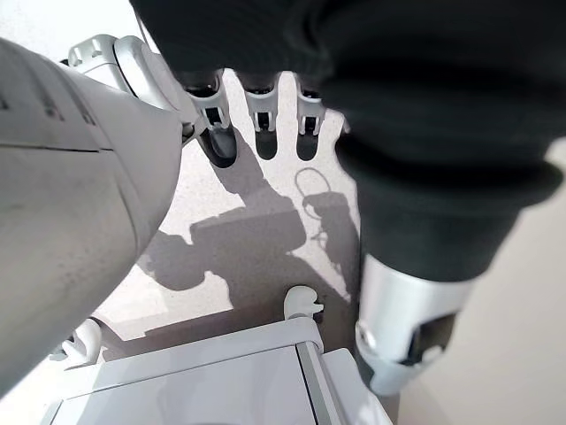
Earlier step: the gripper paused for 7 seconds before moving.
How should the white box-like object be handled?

Gently, without knocking its edges.

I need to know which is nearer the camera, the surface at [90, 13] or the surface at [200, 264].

The surface at [90, 13].

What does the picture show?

It shows a close view of robotic fingers and blurry robot parts above a pale surface, with a white box-like object below.

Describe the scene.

A robot hand with black and grey fingers reaches in from the top, over a pale surface crossed by dark shadows. A white, box-like object with a flat top sits at the bottom. Blurry silvery and black parts fill the left and right sides close to the camera.

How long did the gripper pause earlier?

The gripper paused for 7 seconds.

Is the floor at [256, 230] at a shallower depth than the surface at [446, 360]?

No.

